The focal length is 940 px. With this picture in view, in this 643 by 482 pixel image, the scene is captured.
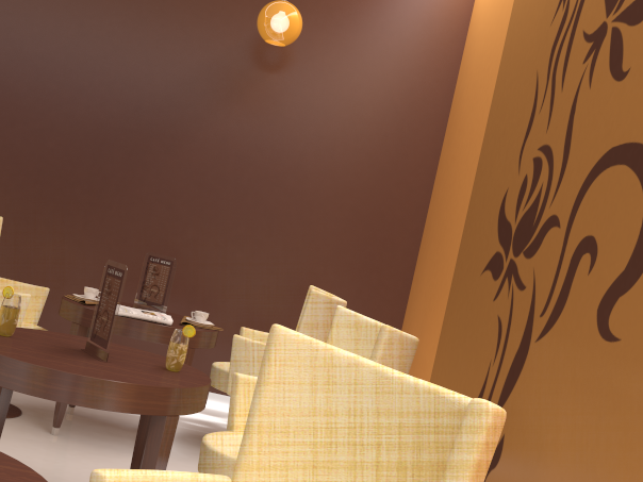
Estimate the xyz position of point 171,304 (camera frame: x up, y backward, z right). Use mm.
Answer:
(-449, -6636, -1053)

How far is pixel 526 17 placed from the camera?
4827 millimetres

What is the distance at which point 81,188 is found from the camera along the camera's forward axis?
653 centimetres

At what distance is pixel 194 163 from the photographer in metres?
6.65

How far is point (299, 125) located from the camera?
6.72m

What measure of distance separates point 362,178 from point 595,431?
4266 millimetres

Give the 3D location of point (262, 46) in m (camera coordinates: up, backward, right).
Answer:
(1.39, -6.70, -0.42)

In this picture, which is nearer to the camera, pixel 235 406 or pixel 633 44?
pixel 633 44

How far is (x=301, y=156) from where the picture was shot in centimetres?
672

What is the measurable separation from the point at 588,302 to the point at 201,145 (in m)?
4.18

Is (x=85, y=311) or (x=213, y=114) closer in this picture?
(x=85, y=311)

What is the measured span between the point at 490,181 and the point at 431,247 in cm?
147

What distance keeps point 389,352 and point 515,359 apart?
680mm

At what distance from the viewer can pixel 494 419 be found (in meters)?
1.51

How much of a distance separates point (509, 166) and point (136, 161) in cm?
306

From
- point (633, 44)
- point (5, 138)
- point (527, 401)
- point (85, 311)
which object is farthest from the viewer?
point (5, 138)

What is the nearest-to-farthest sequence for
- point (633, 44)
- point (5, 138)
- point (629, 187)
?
1. point (629, 187)
2. point (633, 44)
3. point (5, 138)

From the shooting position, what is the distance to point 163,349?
663 cm

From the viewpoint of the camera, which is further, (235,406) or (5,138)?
(5,138)

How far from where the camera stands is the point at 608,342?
8.77 ft

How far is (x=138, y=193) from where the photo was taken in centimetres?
660

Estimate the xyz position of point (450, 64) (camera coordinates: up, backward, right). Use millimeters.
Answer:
(1272, -6789, 930)

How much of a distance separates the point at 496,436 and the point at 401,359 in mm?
1660
